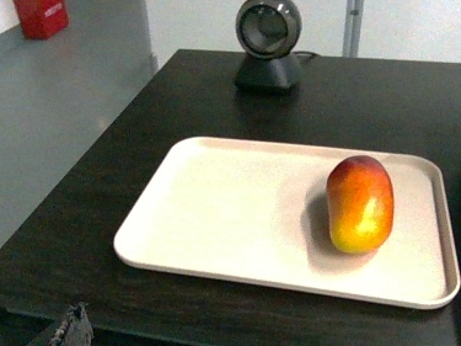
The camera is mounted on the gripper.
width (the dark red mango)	57 mm
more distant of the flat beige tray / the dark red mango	The flat beige tray
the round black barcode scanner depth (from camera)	699 mm
